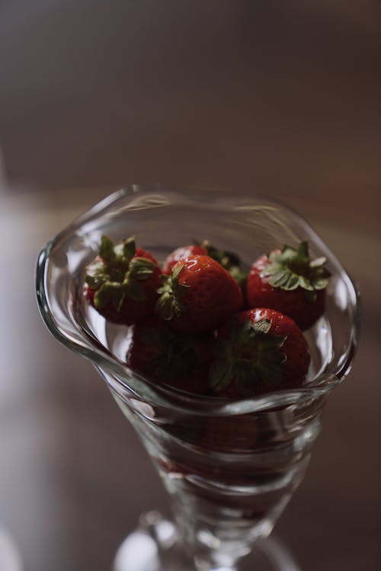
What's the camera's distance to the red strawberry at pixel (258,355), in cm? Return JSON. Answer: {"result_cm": 34.4}
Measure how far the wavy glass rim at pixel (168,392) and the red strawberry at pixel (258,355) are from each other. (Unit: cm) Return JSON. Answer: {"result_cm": 3.8}
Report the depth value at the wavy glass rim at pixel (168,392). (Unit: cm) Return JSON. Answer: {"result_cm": 32.3}
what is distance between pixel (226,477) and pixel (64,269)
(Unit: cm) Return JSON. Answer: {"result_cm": 9.5}
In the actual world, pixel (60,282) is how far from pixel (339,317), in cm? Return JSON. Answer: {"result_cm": 10.1}
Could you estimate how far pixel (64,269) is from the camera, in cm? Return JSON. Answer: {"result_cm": 37.8}
